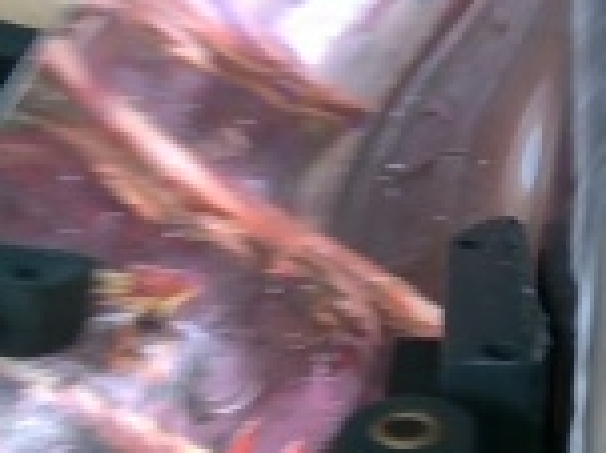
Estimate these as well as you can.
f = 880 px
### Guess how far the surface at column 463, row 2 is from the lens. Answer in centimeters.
about 17.1 cm

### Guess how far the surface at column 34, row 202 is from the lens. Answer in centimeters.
about 18.8 cm

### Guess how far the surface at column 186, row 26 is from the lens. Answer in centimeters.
about 19.6 cm

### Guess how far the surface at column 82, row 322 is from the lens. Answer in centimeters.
about 17.0 cm

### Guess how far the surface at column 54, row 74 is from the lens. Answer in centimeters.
about 19.4 cm

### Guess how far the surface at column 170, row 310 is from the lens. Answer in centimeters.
about 17.3 cm

